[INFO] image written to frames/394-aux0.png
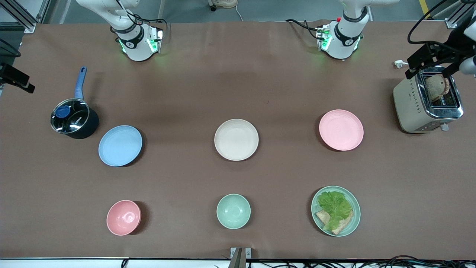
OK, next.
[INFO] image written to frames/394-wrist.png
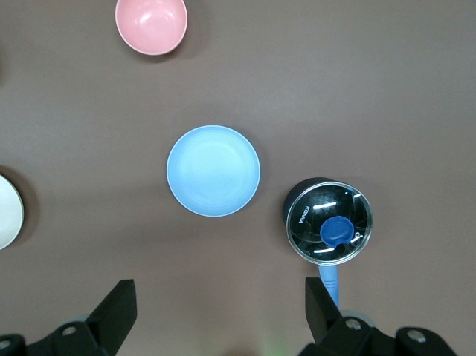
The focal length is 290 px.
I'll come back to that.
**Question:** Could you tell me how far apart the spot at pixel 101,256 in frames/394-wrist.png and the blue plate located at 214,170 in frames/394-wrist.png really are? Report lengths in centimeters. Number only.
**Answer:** 33.4

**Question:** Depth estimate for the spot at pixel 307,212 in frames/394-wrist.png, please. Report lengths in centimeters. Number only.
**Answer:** 53.6

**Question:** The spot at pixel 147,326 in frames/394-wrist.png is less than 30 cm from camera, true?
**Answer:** nope

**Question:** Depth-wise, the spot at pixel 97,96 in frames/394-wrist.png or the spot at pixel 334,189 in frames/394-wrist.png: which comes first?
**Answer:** spot at pixel 334,189 in frames/394-wrist.png

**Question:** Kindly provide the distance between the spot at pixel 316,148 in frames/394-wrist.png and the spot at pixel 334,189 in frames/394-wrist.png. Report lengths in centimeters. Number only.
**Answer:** 13.0

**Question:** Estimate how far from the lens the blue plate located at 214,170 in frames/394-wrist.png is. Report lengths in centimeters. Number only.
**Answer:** 63.2

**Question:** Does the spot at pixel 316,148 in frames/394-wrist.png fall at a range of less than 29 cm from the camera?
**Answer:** nope

